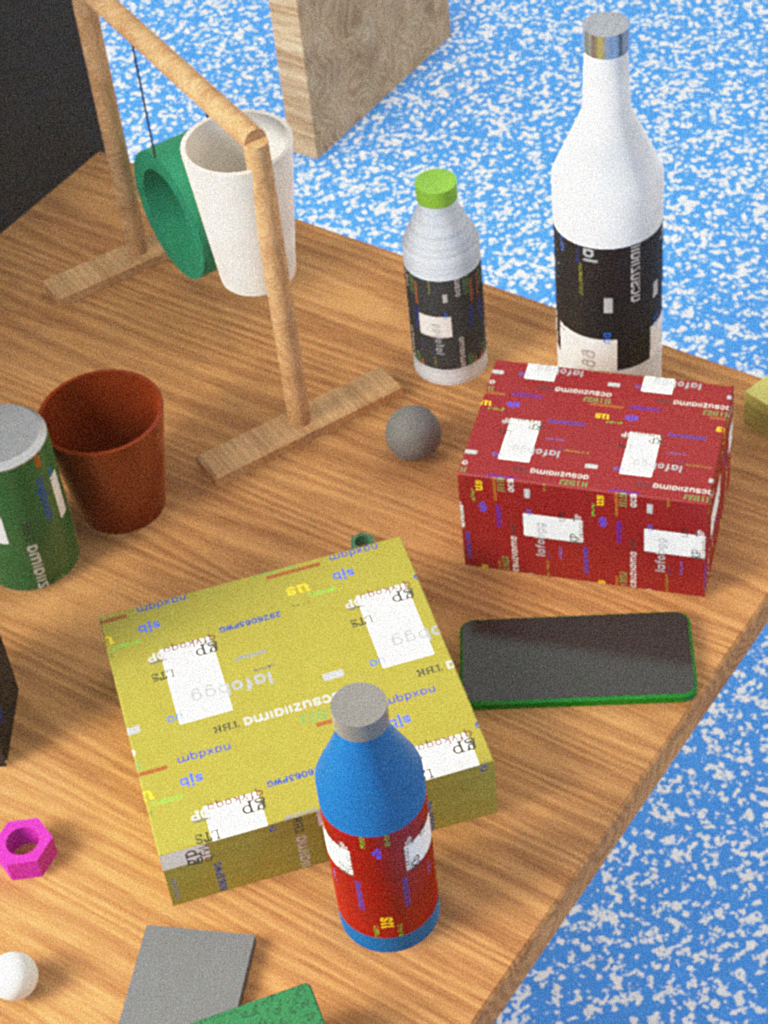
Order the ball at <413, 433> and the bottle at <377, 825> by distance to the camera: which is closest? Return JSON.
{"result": "bottle"}
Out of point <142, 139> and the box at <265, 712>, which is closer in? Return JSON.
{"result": "box at <265, 712>"}
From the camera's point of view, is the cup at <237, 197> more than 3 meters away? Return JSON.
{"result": false}
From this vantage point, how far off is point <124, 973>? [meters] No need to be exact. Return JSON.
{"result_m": 1.2}
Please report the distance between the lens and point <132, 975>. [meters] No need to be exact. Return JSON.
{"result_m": 1.2}
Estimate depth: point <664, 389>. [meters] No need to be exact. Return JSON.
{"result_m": 1.4}
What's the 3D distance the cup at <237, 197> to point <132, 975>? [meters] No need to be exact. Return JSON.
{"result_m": 0.5}
